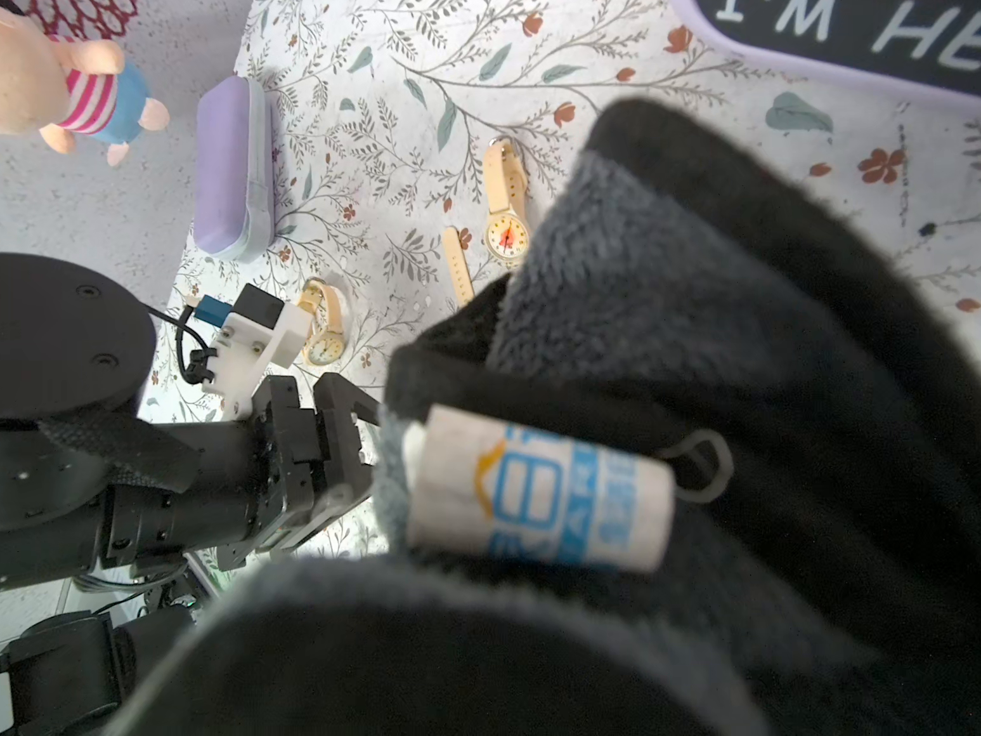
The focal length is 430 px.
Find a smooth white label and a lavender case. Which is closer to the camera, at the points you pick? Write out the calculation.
Smooth white label: at (519, 491), depth ≈ 5.9 cm
Lavender case: at (231, 230), depth ≈ 40.0 cm
Compare the depths: 5.9 < 40.0
Answer: smooth white label
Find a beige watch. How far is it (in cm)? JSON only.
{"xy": [506, 235], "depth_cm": 28.2}
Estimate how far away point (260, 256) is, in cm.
44.6
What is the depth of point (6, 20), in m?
0.33
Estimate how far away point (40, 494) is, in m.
0.13
